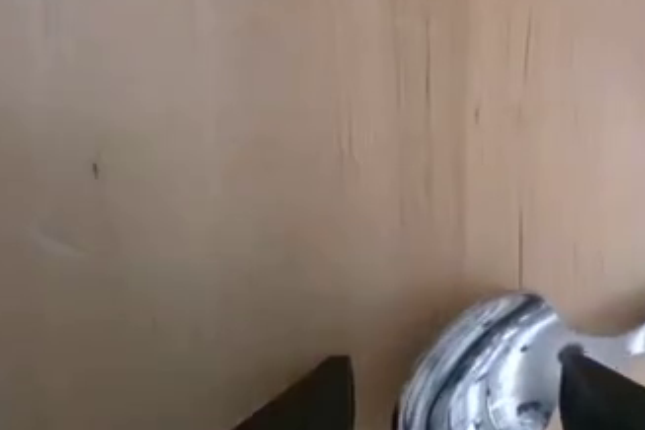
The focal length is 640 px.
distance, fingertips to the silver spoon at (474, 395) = 0.7 centimetres
